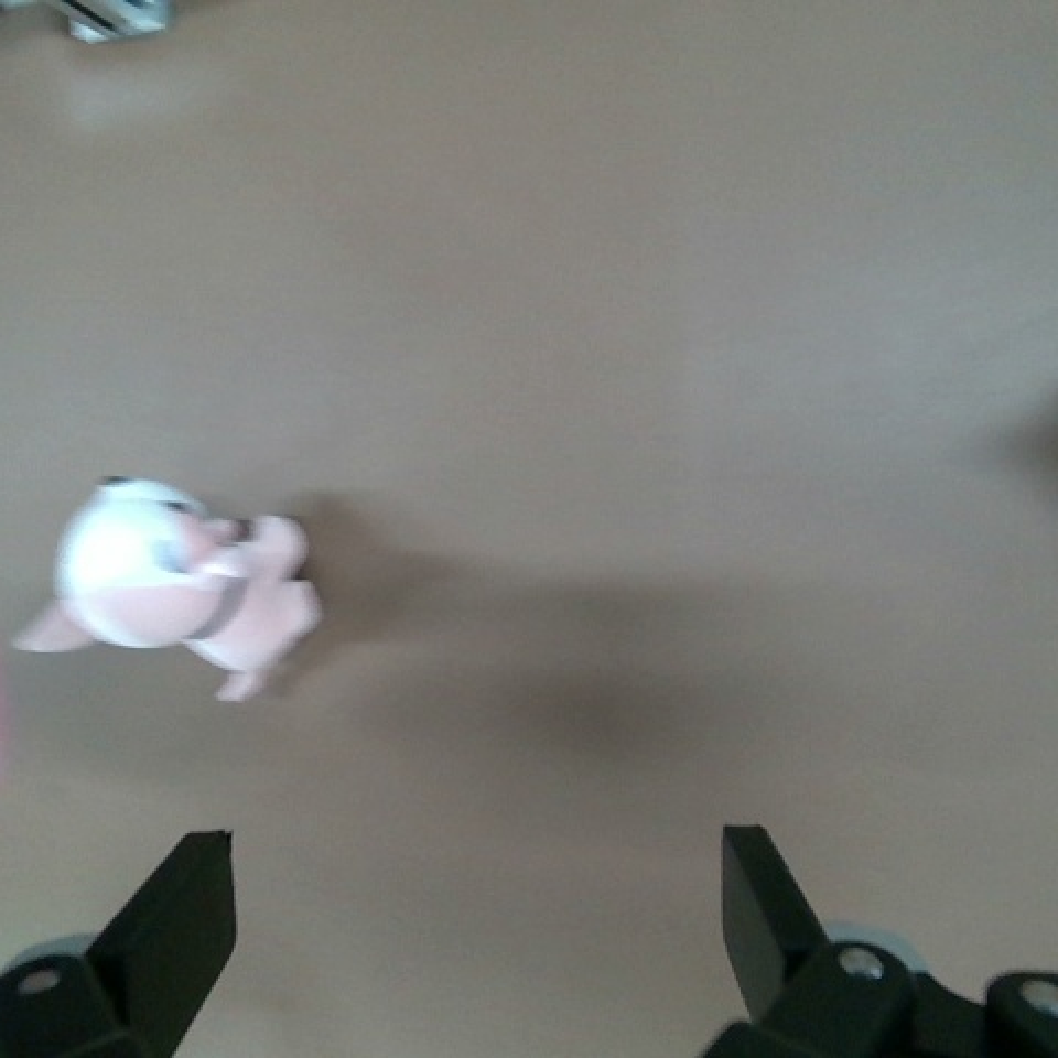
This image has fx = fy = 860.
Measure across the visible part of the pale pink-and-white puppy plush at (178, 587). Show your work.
Physical size ≈ 19.4 cm
Endpoints: (58, 558), (319, 623)
Size in pixels = √((319 - 58)² + (623 - 558)²) = 269 px
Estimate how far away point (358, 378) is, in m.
0.657
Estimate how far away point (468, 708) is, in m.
0.655
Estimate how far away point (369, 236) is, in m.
0.644
